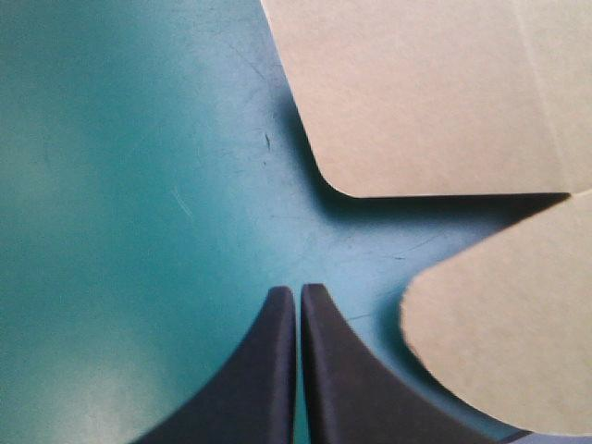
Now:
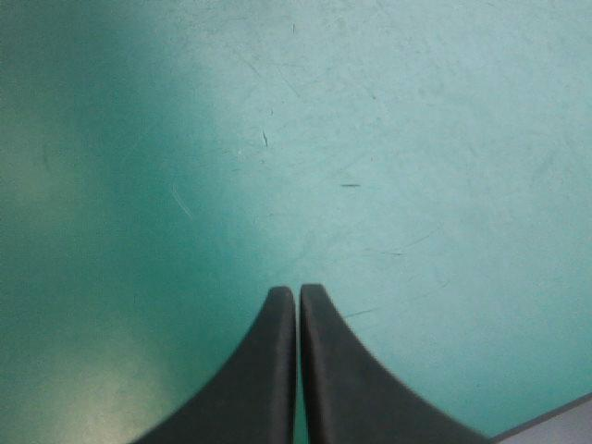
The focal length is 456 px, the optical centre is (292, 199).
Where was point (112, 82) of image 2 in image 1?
[114, 81]
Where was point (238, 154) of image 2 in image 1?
[239, 155]
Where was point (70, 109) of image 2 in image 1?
[72, 108]
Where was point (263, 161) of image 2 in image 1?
[264, 163]
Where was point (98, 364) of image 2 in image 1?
[96, 365]
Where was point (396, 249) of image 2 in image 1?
[397, 253]
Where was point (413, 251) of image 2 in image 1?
[414, 255]
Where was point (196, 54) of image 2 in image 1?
[199, 54]
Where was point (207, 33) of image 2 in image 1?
[210, 34]
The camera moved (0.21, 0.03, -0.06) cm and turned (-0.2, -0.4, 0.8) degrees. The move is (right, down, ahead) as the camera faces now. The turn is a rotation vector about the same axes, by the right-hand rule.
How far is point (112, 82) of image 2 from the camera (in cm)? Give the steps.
In image 1: (114, 81)
Lens distortion: small
Corrected for the turn = (114, 81) rotated by (0.2, 0.4, -0.8) degrees = (116, 82)
Parallax in x = 116 − 112 = 4 px, too small to triangulate
Depth ≈ 24.1 cm
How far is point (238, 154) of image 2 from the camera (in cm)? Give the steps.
In image 1: (239, 155)
Lens distortion: small
Corrected for the turn = (239, 155) rotated by (0.2, 0.4, -0.8) degrees = (242, 154)
Parallax in x = 242 − 238 = 4 px, too small to triangulate
Depth ≈ 23.0 cm
